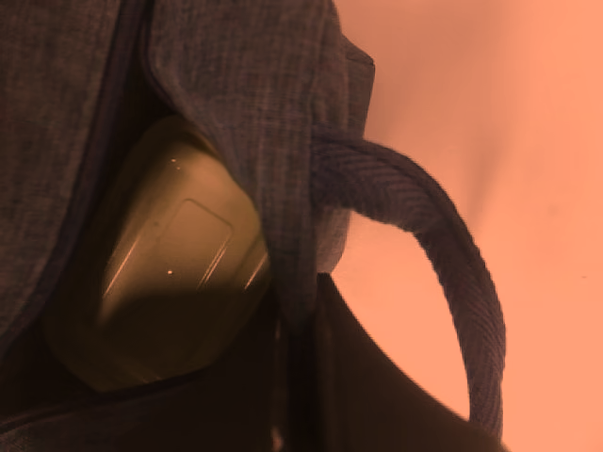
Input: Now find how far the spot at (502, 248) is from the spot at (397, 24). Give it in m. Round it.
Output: 0.15 metres
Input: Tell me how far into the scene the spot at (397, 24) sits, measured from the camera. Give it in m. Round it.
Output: 0.28 metres
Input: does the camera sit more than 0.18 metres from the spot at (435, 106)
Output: yes
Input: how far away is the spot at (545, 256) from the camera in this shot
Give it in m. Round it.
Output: 0.27 metres
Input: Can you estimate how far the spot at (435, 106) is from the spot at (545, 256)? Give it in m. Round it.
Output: 0.11 metres
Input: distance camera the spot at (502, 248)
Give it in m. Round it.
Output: 0.28 metres
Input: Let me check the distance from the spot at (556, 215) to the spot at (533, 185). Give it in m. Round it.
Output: 0.02 metres
